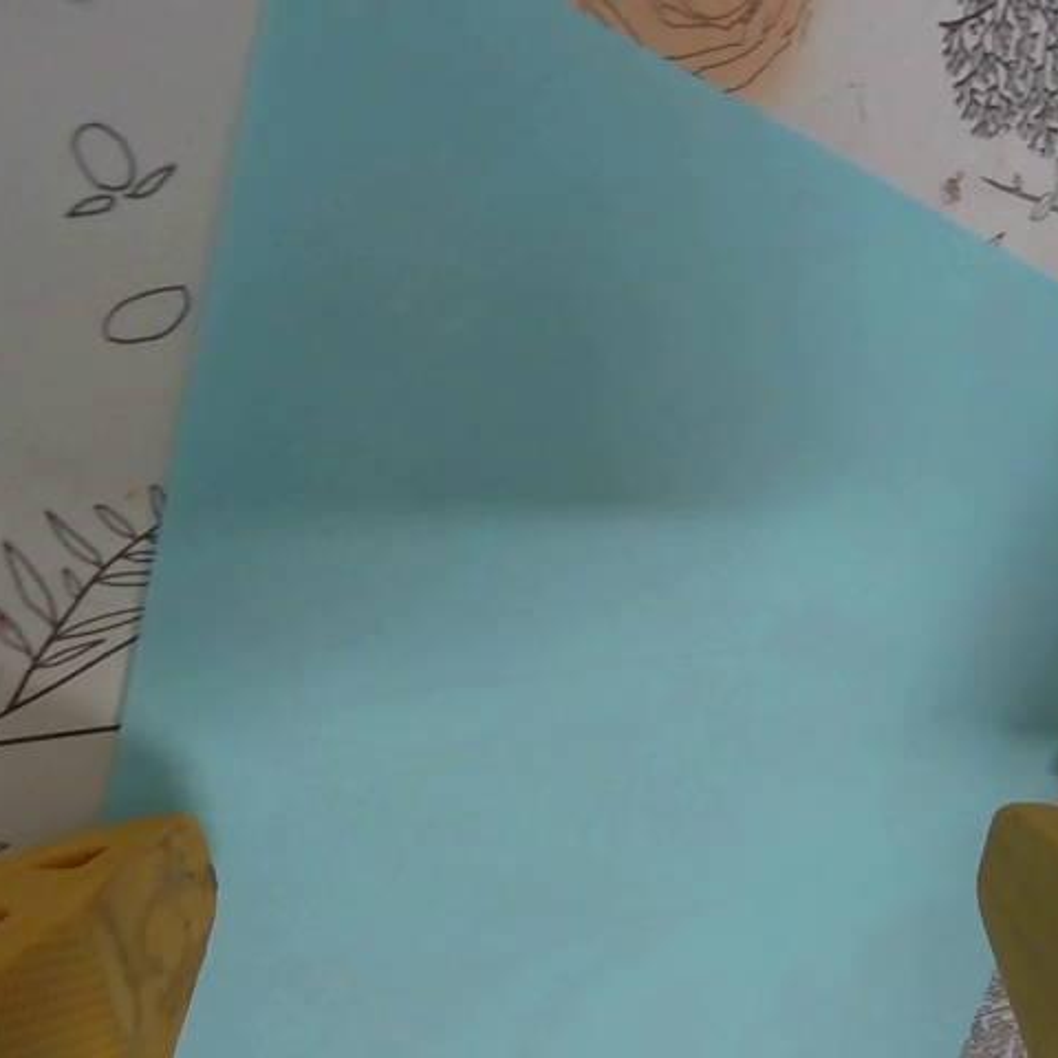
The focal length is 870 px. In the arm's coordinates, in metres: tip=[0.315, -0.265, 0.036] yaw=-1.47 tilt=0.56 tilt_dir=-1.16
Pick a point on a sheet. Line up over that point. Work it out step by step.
Sheet: pixel (631, 574)
Going straight down, the gripper lands at: (492, 746)
Gap right in the image: about 0.021 m
Gap up in the image: about 0.020 m
Image right, in the arm's axes = (cos(yaw), sin(yaw)) = (cos(-1.47), sin(-1.47)) = (0.101, -0.995)
Image up, in the arm's axes = (-sin(yaw), cos(yaw)) = (0.995, 0.101)
Move = gap right * image right + gap up * image up = 0.021 * (0.101, -0.995) + 0.020 * (0.995, 0.101) = (0.022, -0.019) m
New position = tip + move = (0.315, -0.265) + (0.022, -0.019) = (0.337, -0.284) m
Distance to move = sqrt(0.022^2 + (-0.019)^2) = 0.029 m
Lined up to begin with (within 0.02 m)? 0.029 >= 0.02, so no
